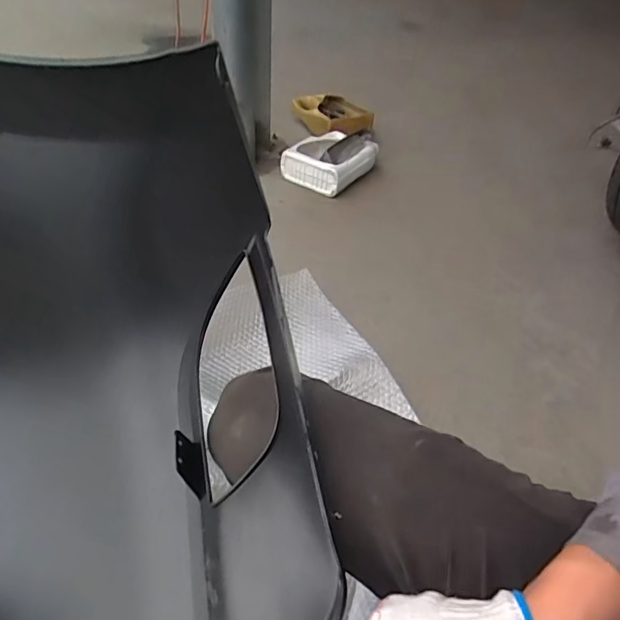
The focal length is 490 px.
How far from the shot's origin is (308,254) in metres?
1.279

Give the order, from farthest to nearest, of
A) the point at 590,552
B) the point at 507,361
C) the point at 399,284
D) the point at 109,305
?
the point at 399,284 > the point at 507,361 > the point at 109,305 > the point at 590,552

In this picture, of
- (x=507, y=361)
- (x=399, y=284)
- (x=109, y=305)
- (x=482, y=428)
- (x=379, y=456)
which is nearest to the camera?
(x=379, y=456)

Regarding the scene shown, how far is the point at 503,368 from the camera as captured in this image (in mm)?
1076

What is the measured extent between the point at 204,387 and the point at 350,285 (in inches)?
19.92

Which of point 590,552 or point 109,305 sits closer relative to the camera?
point 590,552

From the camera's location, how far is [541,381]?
1.063m

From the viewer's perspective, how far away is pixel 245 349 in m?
1.001

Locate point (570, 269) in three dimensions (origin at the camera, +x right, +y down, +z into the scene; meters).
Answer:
(0.710, -0.111, 1.350)

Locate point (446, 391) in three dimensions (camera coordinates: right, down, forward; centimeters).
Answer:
(27.4, 16.5, 99.6)

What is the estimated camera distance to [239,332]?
40.27 inches

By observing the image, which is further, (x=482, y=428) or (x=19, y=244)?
(x=482, y=428)

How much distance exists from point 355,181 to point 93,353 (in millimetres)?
1214

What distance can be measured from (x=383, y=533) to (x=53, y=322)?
349 mm

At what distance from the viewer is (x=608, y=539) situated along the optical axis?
11.33 inches

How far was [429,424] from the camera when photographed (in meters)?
0.922

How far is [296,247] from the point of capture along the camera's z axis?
129.5cm

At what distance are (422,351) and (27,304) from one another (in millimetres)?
840

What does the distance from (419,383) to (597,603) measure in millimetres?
743

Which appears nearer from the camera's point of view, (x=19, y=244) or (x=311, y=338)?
(x=19, y=244)

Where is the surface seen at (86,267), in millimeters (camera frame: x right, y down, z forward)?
(-207, -39, 453)

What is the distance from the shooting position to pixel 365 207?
5.088ft

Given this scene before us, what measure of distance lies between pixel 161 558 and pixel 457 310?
0.907m
